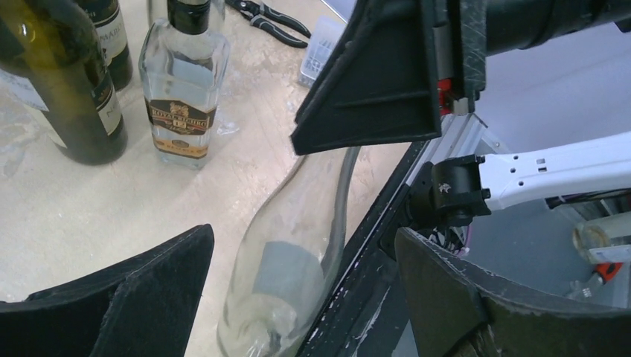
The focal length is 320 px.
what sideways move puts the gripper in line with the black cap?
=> 0.089 m to the left
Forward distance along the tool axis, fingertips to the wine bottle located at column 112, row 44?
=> 0.273 m
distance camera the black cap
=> 0.224 m
